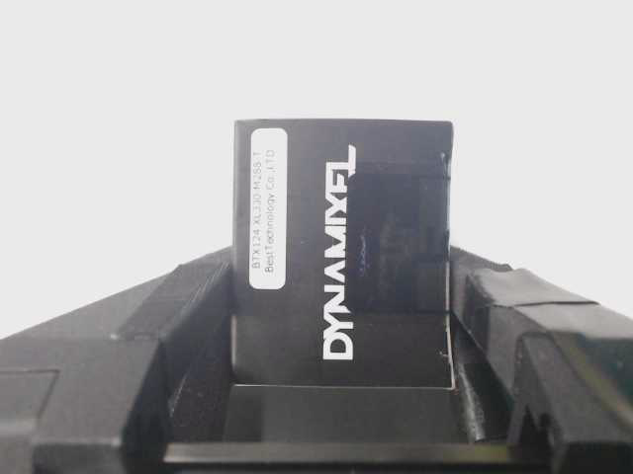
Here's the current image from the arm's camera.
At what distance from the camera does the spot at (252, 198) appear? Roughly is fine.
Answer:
14 cm
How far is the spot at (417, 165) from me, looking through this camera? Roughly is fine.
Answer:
14 cm
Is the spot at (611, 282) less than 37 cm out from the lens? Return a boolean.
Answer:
true
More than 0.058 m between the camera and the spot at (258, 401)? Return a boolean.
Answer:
true
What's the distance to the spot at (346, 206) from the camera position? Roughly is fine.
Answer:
14 cm
